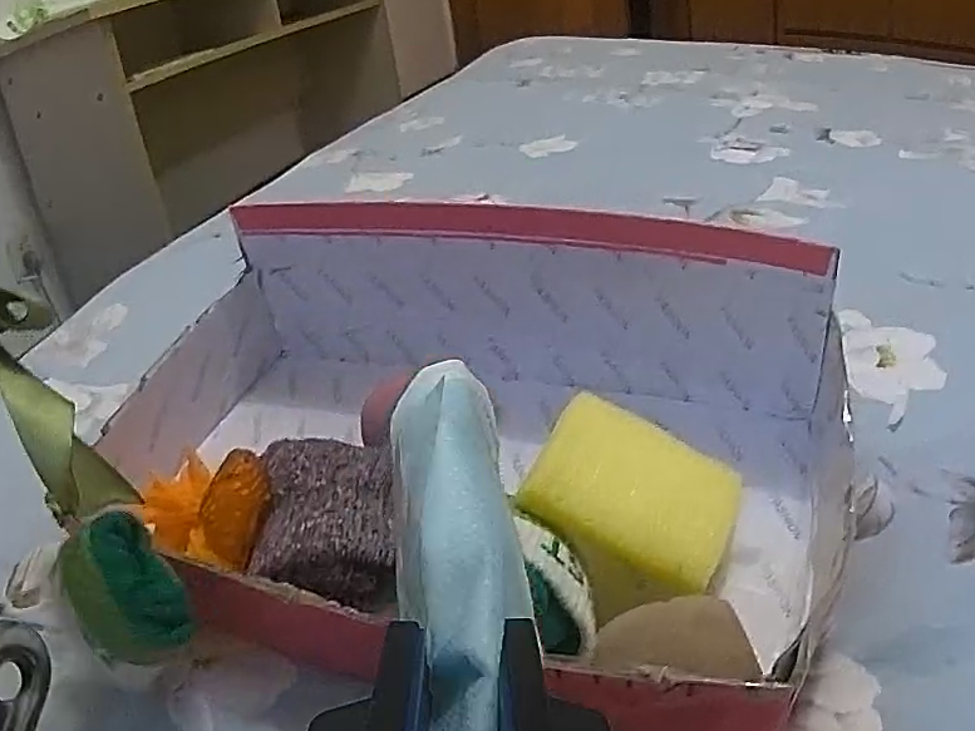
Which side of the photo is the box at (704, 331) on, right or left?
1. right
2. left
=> 1
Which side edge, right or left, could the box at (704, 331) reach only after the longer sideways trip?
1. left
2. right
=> 1
